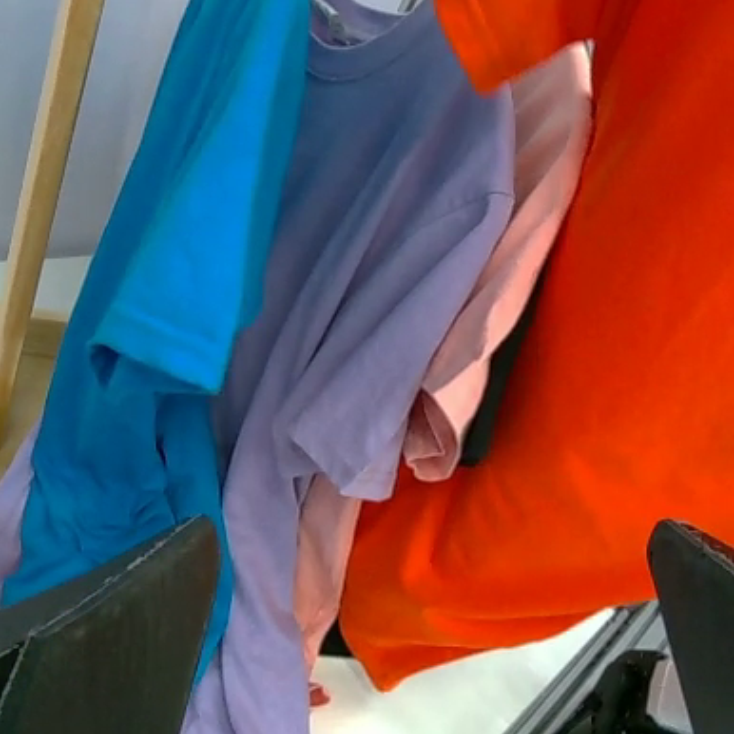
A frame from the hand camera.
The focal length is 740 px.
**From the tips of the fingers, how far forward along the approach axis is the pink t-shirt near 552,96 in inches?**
13.4 in.

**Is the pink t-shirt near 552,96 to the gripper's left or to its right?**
Right.

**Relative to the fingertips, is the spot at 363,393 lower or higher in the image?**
Higher.

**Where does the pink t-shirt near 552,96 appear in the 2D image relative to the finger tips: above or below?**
Above.

